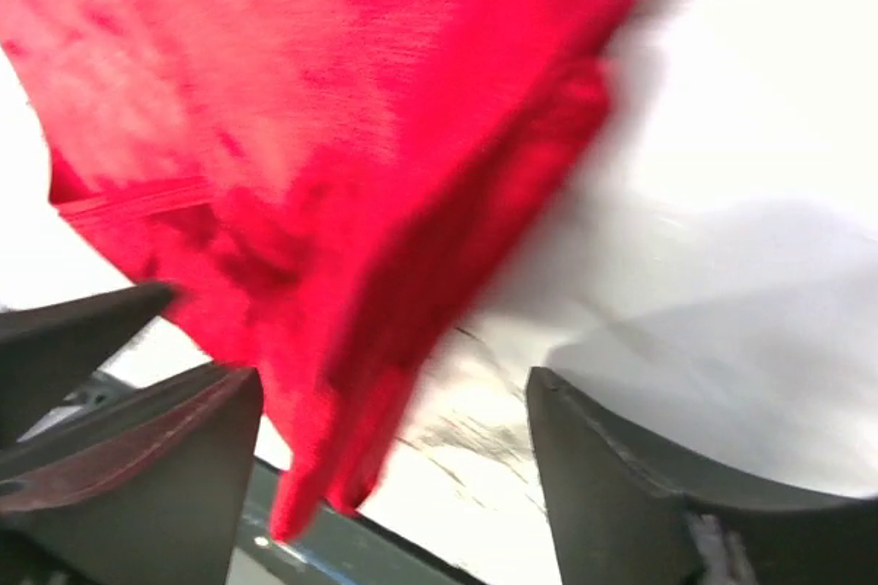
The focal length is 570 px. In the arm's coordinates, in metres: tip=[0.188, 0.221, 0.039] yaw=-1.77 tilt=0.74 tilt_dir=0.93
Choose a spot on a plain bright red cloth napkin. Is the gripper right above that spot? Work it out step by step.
Plain bright red cloth napkin: at (316, 143)
Where the gripper would land: (430, 353)
Error right in the picture ≈ -0.044 m
Error up in the picture ≈ 0.050 m
Picture right, in the arm's axes = (cos(yaw), sin(yaw)) = (cos(-1.77), sin(-1.77)) = (-0.198, -0.980)
Picture up, in the arm's axes = (-sin(yaw), cos(yaw)) = (0.980, -0.198)
Move = error right × picture right + error up × picture up = -0.044 × (-0.198, -0.980) + 0.050 × (0.980, -0.198) = (0.058, 0.033) m
New position = tip + move = (0.188, 0.221) + (0.058, 0.033) = (0.246, 0.254) m
Length of the move = √(0.058² + 0.033²) = 0.067 m
Lined up (within 0.02 m)? 0.067 ≥ 0.02, so no
